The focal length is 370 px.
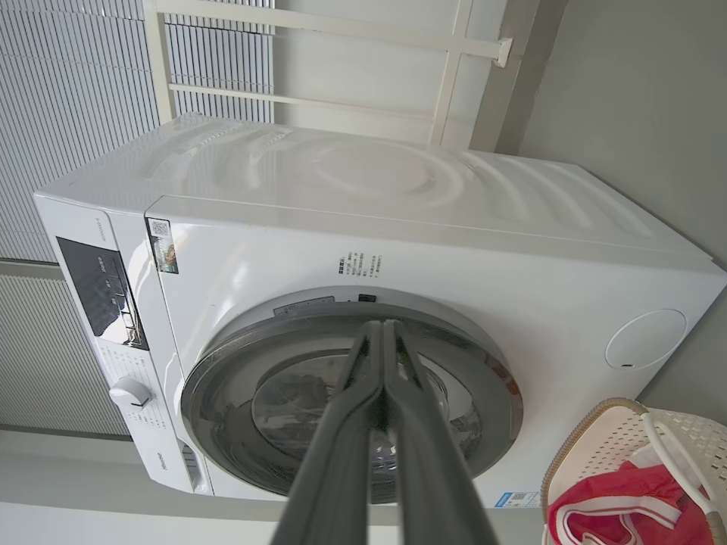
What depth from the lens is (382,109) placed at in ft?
3.666

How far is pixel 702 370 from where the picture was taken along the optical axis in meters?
0.466

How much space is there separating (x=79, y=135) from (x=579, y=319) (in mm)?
1452

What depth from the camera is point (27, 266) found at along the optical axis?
1.414 m

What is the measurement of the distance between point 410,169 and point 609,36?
1.729 ft

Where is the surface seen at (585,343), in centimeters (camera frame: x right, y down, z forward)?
(28.3, 9.1, 47.3)

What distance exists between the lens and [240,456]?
554 millimetres

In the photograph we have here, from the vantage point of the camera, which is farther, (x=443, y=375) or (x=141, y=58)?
(x=141, y=58)

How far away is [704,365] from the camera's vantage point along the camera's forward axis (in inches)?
18.31

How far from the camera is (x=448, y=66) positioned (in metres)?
1.012

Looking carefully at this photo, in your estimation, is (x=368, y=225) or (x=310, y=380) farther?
(x=310, y=380)

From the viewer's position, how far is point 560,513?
15.99 inches

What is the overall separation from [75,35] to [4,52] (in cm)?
23.1

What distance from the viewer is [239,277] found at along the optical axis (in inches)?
16.29

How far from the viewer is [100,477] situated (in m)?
1.907

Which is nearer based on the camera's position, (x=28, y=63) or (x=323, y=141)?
(x=323, y=141)

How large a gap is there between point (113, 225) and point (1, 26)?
3.783 ft

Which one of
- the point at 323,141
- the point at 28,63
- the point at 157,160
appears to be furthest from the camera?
the point at 28,63

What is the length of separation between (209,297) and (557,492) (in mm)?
566

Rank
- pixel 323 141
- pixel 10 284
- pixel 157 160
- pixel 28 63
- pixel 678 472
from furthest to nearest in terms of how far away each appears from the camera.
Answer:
1. pixel 10 284
2. pixel 28 63
3. pixel 323 141
4. pixel 157 160
5. pixel 678 472

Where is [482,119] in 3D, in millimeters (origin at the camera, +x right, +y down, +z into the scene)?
(355, -462, 1117)

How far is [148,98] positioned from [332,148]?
33.45 inches

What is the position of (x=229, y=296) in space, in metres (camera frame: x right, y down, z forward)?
(-0.155, 0.028, 0.429)
